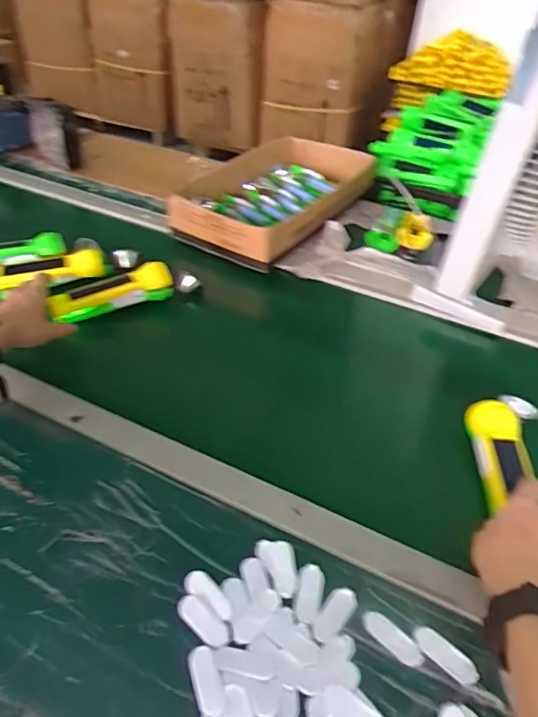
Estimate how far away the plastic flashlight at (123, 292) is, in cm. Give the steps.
Opposite edges: (49, 313), (193, 275)
Real size ≈ 21.0 cm
Apparent size = √((193 - 49)² + (313 - 275)²) = 149 px
Focal length ≈ 510 px
Depth = focal length × real size / apparent size = 510 × 21.0 / 149 = 71.9 cm
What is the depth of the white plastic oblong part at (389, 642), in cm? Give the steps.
Opposite edges: (364, 614), (421, 665)
Real size ≈ 6.3 cm
Apparent size = √((421 - 364)² + (665 - 614)²) = 76 px
Depth = focal length × real size / apparent size = 510 × 6.3 / 76 = 42.3 cm
